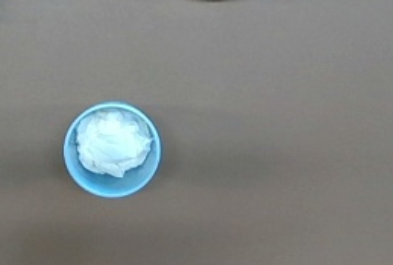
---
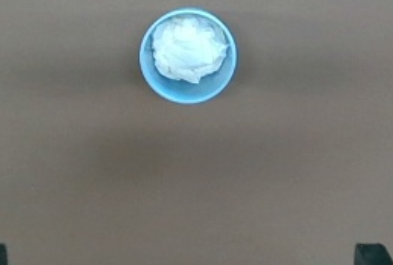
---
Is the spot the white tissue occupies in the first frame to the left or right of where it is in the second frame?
Left.
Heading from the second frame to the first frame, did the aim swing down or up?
Up.
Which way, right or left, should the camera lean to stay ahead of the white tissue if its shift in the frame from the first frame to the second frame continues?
Right.
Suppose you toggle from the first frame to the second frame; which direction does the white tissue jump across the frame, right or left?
Right.
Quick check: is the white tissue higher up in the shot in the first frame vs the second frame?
No.
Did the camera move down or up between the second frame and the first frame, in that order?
Up.
